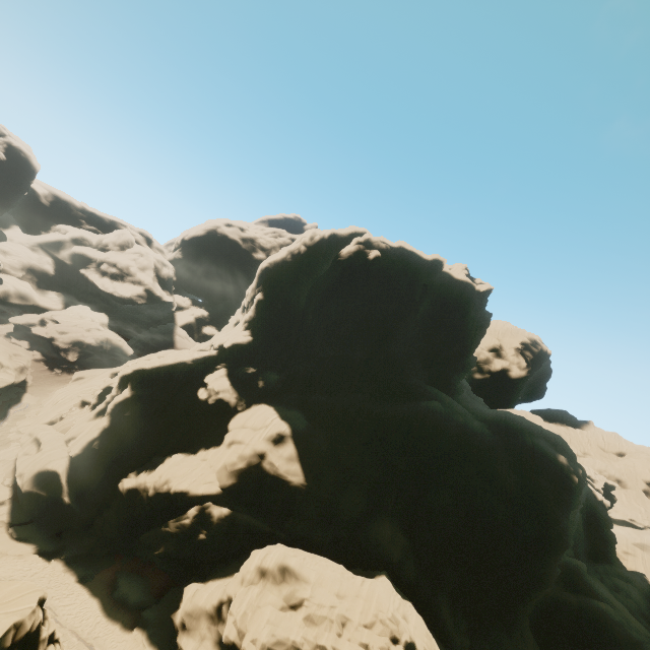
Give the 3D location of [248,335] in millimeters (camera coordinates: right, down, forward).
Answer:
(-9755, 1357, 41344)

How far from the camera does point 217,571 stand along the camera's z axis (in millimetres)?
26766

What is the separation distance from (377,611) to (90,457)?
3080 cm

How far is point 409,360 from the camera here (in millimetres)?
42719

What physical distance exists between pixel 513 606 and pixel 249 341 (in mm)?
37357

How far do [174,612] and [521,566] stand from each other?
2957cm

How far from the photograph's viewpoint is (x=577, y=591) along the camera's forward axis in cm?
3453

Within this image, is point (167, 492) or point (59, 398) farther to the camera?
point (59, 398)

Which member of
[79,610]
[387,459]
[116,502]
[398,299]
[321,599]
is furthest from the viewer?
[398,299]

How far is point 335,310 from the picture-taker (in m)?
40.8

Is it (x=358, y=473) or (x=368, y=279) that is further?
(x=368, y=279)

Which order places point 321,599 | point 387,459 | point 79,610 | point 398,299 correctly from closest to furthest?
point 321,599 < point 79,610 < point 387,459 < point 398,299

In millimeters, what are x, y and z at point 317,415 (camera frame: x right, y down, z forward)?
(-878, 10480, 37469)

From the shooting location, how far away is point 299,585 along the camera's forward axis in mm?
21359

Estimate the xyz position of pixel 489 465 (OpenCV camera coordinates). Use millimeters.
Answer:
(17301, 14837, 34281)

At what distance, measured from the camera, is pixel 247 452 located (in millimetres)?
30891

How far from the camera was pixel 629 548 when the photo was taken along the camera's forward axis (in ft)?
196

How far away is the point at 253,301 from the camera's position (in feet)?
145

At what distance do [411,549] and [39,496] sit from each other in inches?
1421

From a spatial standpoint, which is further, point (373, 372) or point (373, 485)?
point (373, 372)

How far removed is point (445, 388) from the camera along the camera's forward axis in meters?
46.7

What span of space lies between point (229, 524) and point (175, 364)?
17859mm

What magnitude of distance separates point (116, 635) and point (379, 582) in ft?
67.6
